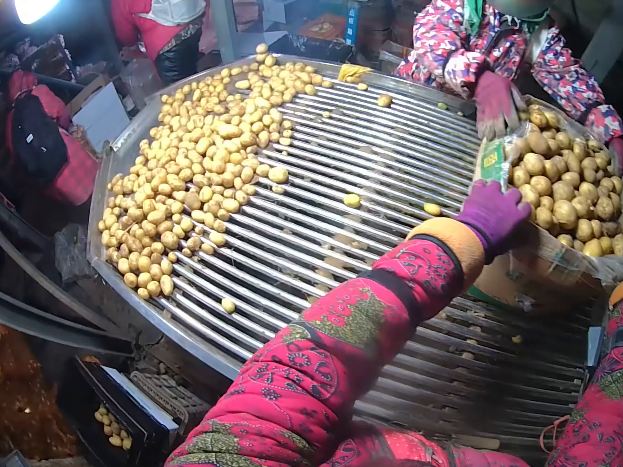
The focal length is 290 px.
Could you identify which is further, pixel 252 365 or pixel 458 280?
pixel 458 280

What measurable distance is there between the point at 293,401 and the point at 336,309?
0.313 ft

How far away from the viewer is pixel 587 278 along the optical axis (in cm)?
30.0

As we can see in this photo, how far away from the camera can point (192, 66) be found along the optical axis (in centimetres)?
155.2

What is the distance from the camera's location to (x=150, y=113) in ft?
3.124

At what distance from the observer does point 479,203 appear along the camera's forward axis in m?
0.341

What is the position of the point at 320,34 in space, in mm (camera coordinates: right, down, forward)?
(0, -1217, 1458)

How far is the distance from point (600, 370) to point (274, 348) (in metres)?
0.415

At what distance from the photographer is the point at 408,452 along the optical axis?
205 mm

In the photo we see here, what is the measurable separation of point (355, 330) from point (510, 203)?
271 mm

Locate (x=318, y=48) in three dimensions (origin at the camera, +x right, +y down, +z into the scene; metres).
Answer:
(-0.005, -0.964, 1.276)

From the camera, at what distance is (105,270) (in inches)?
24.78

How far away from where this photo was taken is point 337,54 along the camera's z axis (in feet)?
4.087

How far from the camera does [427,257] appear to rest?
0.952 ft

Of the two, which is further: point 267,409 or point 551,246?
point 551,246

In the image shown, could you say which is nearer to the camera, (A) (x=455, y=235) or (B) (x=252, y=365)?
(B) (x=252, y=365)

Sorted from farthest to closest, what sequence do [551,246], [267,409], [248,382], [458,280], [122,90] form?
[122,90] > [551,246] > [458,280] > [248,382] > [267,409]

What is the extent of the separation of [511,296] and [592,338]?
0.197 m

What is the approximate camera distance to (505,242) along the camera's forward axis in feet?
1.067

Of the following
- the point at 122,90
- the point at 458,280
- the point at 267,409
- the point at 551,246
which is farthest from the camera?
the point at 122,90

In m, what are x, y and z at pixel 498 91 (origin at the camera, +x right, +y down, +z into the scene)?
(0.363, -0.291, 0.433)

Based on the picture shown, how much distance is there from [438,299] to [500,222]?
14.3 centimetres

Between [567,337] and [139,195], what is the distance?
1.203 metres
